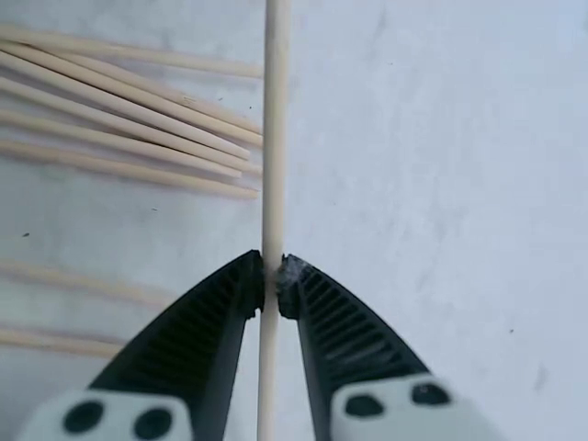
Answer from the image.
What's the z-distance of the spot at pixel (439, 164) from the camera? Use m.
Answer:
Roughly 0.234 m from the viewpoint.
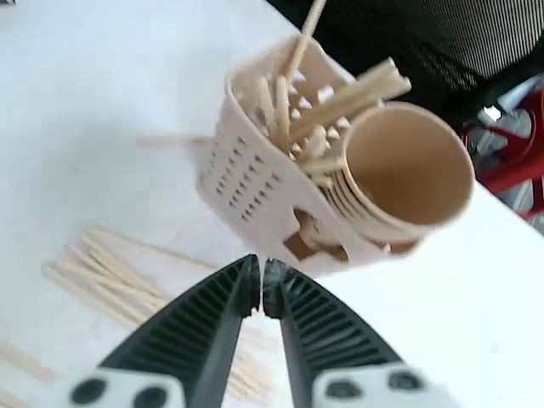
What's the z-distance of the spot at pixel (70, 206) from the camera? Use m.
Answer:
Roughly 0.330 m from the viewpoint.
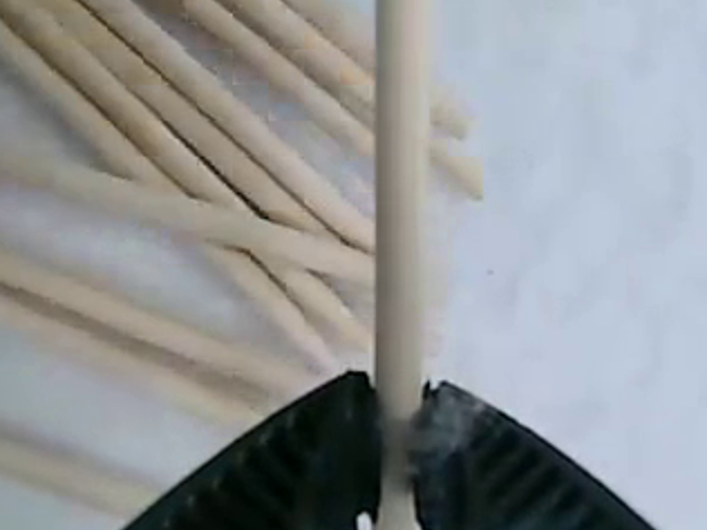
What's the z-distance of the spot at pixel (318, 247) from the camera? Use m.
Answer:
Roughly 0.194 m from the viewpoint.
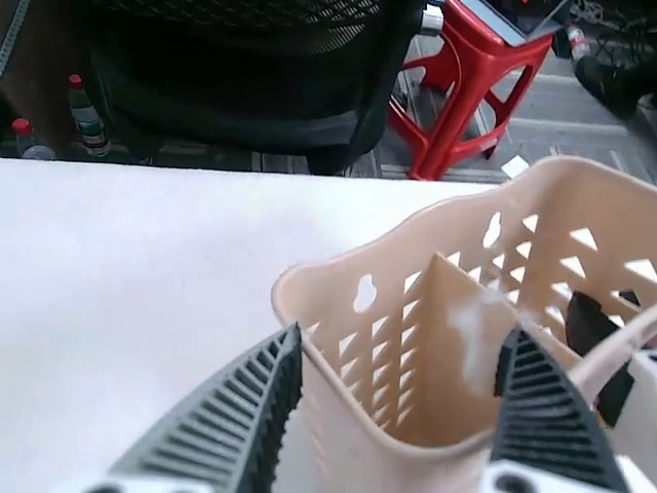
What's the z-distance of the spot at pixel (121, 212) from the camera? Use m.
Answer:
Roughly 0.256 m from the viewpoint.
